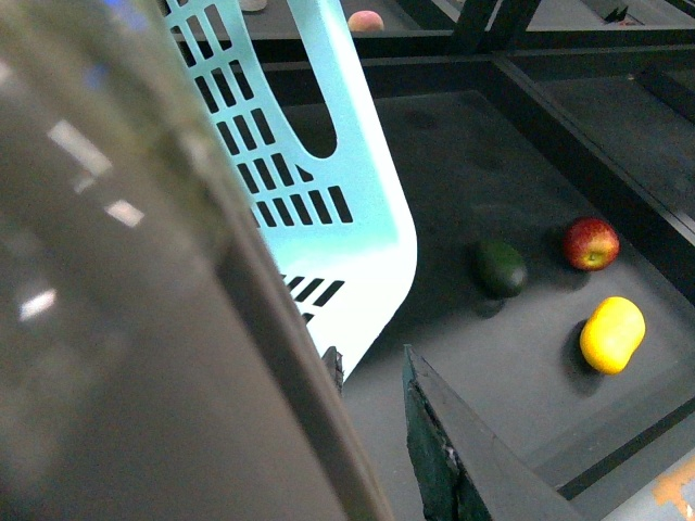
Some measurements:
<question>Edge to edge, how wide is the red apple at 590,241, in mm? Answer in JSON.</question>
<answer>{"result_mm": 77}</answer>
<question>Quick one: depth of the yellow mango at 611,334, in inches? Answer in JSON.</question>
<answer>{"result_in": 21.2}</answer>
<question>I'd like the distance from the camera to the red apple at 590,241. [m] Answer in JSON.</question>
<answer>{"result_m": 0.620}</answer>
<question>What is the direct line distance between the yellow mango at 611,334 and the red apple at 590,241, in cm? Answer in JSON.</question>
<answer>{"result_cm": 14.7}</answer>
